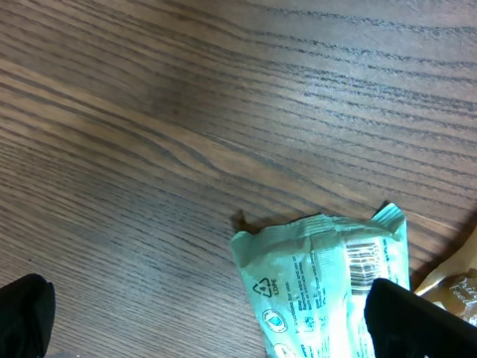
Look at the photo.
- Forward distance along the gripper's pointing direction, fingertips to the brown snack bag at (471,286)? Measure in centimetres. Just the number.
= 4
- Tell me the along-axis distance from the gripper's tips to the teal packet. Measure in centimetres. Just the number.
= 4
- Side of the teal packet with respect to the end effector: left or right?
= right
- Would the gripper have to move left or right to meet the brown snack bag?
= right
